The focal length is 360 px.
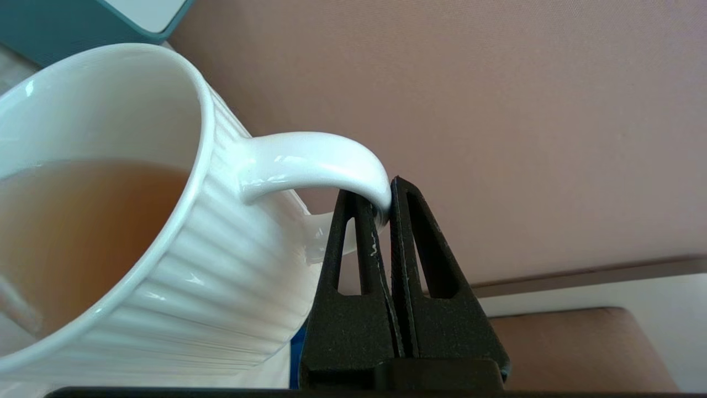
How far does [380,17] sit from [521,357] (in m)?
0.48

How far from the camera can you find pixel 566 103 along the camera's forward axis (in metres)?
0.32

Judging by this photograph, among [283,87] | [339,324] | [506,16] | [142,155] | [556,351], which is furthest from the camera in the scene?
[556,351]

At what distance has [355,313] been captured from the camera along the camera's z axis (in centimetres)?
7.6

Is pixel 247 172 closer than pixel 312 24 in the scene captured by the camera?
Yes

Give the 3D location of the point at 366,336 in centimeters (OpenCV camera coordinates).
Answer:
(0.2, 2.8, 7.3)

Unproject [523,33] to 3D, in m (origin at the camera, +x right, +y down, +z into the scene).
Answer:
(0.138, -0.135, 0.288)

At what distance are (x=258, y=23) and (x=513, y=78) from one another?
0.23m

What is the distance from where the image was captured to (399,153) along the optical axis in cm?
38.7

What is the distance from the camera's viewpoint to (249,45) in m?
0.33

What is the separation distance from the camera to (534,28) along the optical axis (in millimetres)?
285

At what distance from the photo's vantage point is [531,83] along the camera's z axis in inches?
12.24

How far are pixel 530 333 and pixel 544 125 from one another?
31.2cm

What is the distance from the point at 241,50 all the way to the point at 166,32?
0.425 feet

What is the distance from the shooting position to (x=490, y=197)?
40.5 centimetres

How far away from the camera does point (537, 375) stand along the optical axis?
507 mm

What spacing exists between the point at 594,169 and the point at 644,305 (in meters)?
0.23

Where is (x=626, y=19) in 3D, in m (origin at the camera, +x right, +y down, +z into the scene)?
(0.212, -0.140, 0.275)

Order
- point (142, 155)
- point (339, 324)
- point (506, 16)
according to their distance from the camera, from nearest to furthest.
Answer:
point (339, 324), point (142, 155), point (506, 16)

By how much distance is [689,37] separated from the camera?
27.5 cm

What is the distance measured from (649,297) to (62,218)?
58.1cm

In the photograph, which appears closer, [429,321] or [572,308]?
[429,321]

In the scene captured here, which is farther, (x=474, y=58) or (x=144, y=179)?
(x=474, y=58)
